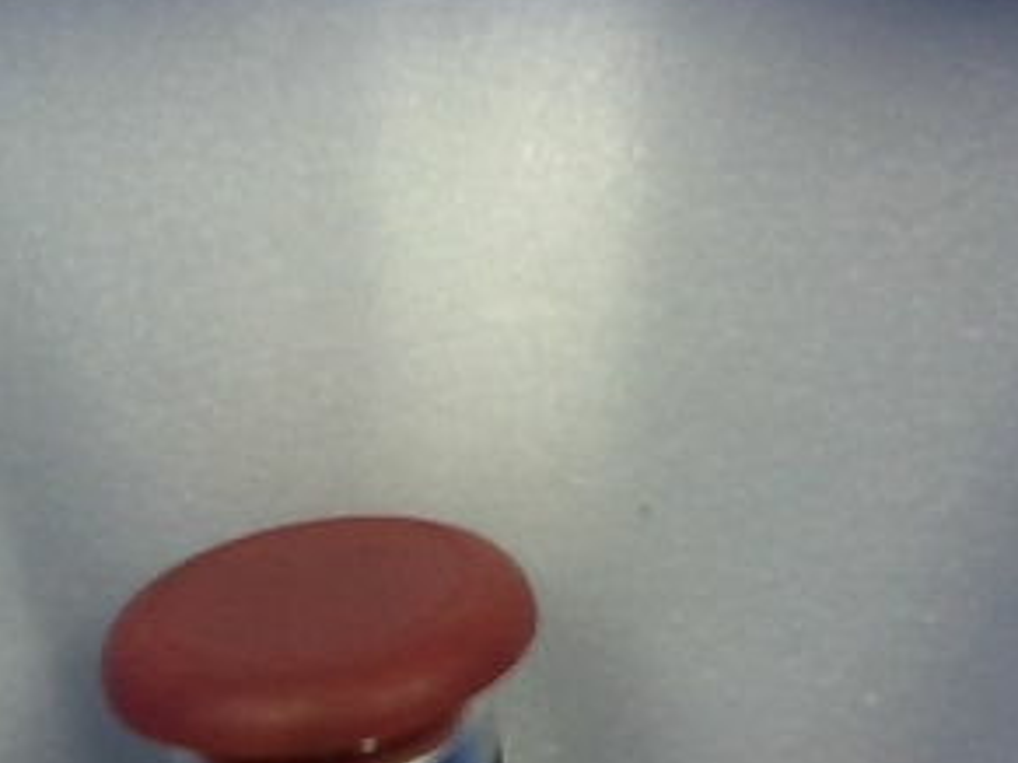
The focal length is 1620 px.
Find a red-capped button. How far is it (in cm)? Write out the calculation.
Location: (330, 642)
Edges: (107, 664), (532, 625)
Apparent size = √((532 − 107)² + (664 − 625)²) = 427 px
Actual size ≈ 3.8 cm
Depth = focal length × actual size ÷ apparent size = 1620 × 3.8 ÷ 427 = 14.4 cm
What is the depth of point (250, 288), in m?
0.160
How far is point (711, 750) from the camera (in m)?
0.168
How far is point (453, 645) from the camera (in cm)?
14.0
